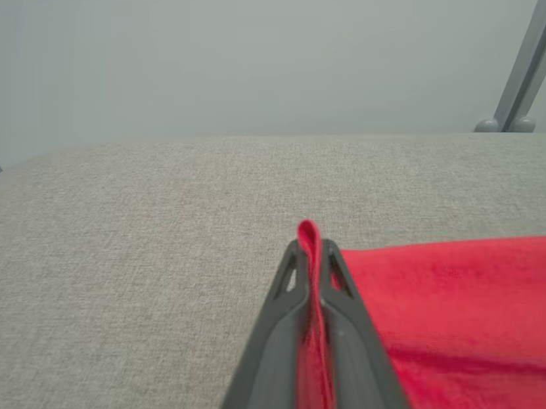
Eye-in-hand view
Q1. How far is the spot at pixel <119, 52> from me, looking through this camera in inches? Answer in JSON.
A1. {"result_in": 21.7}

Q2. Camera distance of the spot at pixel <168, 337> in inches? Answer in JSON.
A2. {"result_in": 6.1}

Q3. does the spot at pixel <238, 237> sit further than 10 in away from the lens
Answer in JSON.
A3. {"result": false}

Q4. I need the actual distance from the spot at pixel <238, 237> to the spot at pixel <324, 95>, not the on-screen one. [inches] Answer in JSON.
A4. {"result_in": 16.4}

Q5. Is it the case that the spot at pixel <324, 95> is closer to the camera than the spot at pixel <215, 272>? Answer in JSON.
A5. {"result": false}

Q6. What's the depth to the spot at pixel <376, 65> in inches? Answer in JSON.
A6. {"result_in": 19.9}

